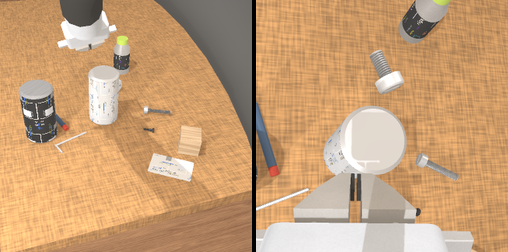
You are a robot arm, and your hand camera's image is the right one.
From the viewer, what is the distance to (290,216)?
33.6cm

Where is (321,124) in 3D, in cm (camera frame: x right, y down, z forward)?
(-8.0, -0.1, 37.3)

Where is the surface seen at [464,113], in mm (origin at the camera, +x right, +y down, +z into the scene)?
(128, -19, 450)

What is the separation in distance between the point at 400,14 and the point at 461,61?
0.398ft

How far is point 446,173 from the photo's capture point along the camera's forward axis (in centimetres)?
40.3

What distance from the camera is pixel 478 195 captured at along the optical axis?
16.81 inches

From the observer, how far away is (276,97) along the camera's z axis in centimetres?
36.1

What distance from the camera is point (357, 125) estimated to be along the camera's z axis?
26.0 cm

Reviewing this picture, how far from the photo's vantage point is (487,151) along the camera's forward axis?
1.472 ft

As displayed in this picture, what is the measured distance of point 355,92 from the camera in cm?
39.8

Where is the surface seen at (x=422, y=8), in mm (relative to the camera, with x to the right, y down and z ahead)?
(52, -152, 377)

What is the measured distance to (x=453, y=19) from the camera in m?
0.48

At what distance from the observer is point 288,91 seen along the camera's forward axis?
36.8cm
